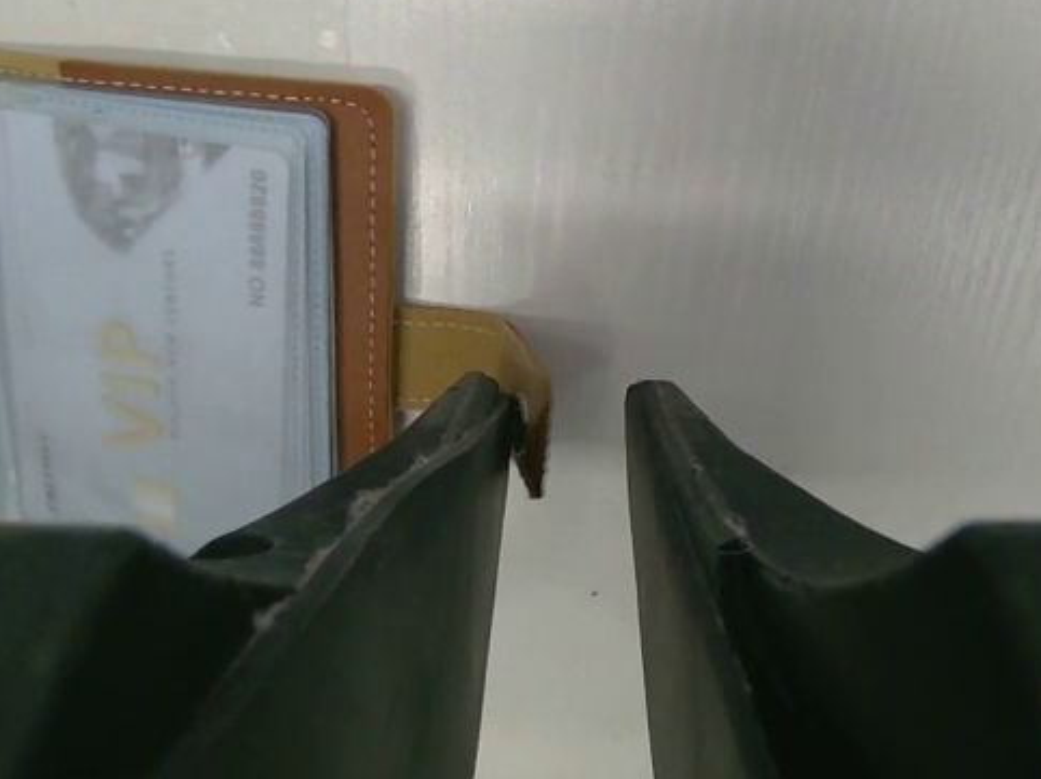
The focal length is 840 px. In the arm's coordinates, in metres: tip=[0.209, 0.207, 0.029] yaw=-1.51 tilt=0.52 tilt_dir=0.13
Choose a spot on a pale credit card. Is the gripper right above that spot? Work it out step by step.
Pale credit card: pixel (141, 242)
Where the gripper would land: (587, 355)
Offset right in the picture ≈ -0.080 m
Offset up in the picture ≈ 0.024 m
Picture right, in the arm's axes = (cos(yaw), sin(yaw)) = (cos(-1.51), sin(-1.51)) = (0.061, -0.998)
Picture up, in the arm's axes = (-sin(yaw), cos(yaw)) = (0.998, 0.061)
Move = offset right × picture right + offset up × picture up = -0.080 × (0.061, -0.998) + 0.024 × (0.998, 0.061) = (0.019, 0.081) m
Goal = tip + move = (0.209, 0.207) + (0.019, 0.081) = (0.228, 0.288) m
Distance to move = √(0.019² + 0.081²) = 0.083 m
Lined up (within 0.02 m)? 0.083 ≥ 0.02, so no
